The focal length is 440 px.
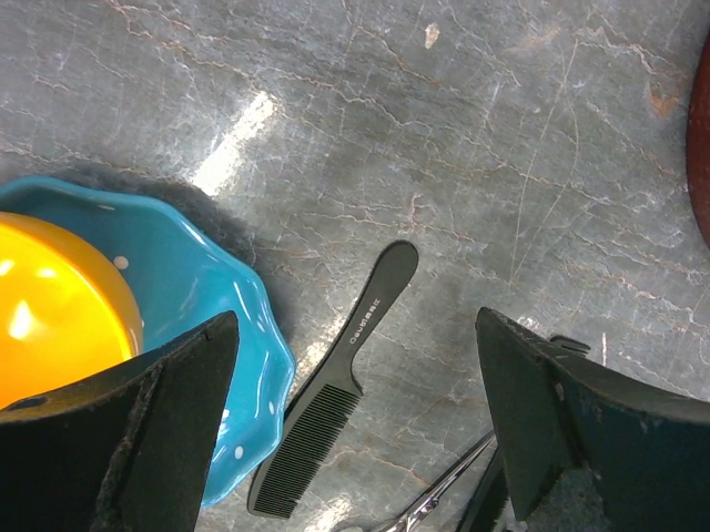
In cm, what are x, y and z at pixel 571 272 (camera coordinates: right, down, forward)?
(12.2, 0.3, 25.0)

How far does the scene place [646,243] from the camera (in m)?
0.25

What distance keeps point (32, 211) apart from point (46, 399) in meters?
0.15

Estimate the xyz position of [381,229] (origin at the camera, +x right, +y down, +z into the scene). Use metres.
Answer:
(0.010, -0.020, 0.229)

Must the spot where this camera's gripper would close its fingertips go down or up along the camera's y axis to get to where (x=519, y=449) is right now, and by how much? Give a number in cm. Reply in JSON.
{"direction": "down", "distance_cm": 2.8}

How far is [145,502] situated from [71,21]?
19.8 cm

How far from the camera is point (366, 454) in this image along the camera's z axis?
0.28 m

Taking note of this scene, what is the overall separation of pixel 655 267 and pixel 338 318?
0.19m

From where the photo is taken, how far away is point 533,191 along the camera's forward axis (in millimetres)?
231

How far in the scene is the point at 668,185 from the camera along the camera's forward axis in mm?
238

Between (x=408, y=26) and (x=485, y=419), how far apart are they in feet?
0.76

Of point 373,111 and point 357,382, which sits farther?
point 357,382

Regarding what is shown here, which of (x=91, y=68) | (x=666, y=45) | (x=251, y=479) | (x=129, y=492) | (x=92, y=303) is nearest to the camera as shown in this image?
(x=129, y=492)

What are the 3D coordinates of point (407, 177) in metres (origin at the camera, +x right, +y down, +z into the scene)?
(0.024, -0.046, 0.222)

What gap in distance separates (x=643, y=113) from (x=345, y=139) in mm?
156

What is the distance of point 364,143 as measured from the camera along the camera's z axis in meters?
0.21

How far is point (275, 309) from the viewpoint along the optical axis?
0.24m

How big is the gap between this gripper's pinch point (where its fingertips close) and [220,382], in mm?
48

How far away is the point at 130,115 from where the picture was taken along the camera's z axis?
198 millimetres

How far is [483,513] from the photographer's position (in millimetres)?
306

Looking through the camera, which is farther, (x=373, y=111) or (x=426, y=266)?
(x=426, y=266)

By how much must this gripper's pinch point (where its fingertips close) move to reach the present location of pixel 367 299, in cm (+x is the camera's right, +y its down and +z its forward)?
(0.5, -0.1, 9.0)

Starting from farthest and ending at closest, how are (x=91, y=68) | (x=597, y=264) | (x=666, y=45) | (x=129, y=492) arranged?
1. (x=597, y=264)
2. (x=666, y=45)
3. (x=91, y=68)
4. (x=129, y=492)

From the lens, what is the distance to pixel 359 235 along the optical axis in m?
0.23

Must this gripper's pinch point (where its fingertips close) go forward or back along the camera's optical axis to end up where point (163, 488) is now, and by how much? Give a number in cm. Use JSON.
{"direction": "back", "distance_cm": 5.5}

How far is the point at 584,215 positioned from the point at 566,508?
0.19m

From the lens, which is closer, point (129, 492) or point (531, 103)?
point (129, 492)
